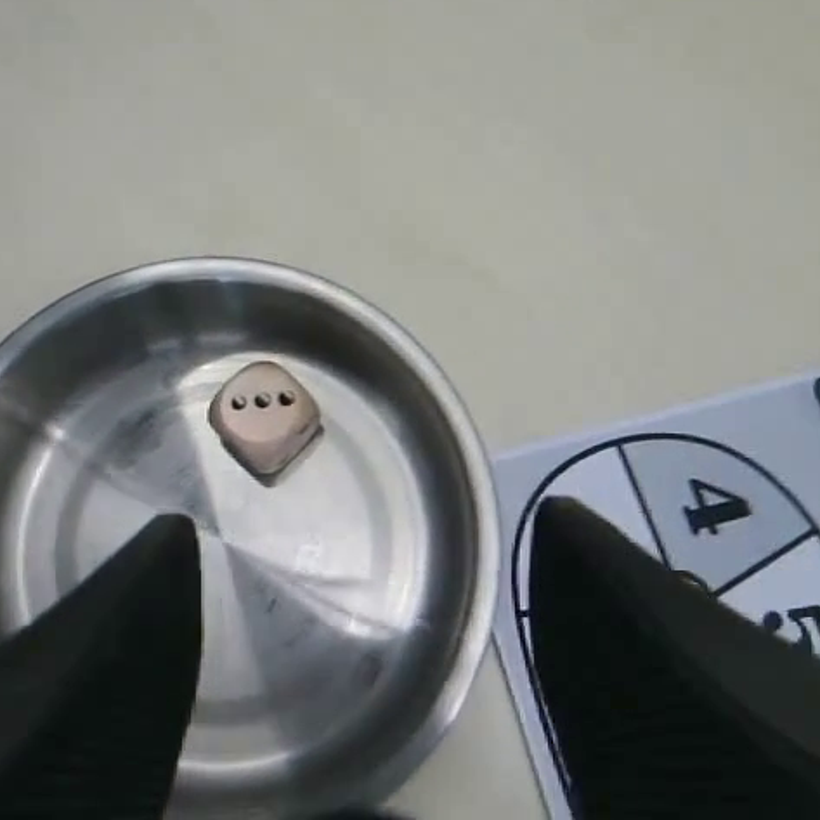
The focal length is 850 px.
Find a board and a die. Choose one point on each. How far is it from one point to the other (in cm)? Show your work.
Board: pixel (749, 508), depth ≈ 30.5 cm
Die: pixel (262, 416), depth ≈ 29.0 cm
Offset across the image ≈ 17.4 cm
Depth offset = 30.5 − 29.0 = 1.5 cm
Total distance = √(offset across the image² + depth offset²) = √(17.4² + 1.5²) = 17.5 cm
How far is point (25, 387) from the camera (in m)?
0.29
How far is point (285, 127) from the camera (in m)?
0.35
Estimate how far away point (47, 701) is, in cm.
7.0
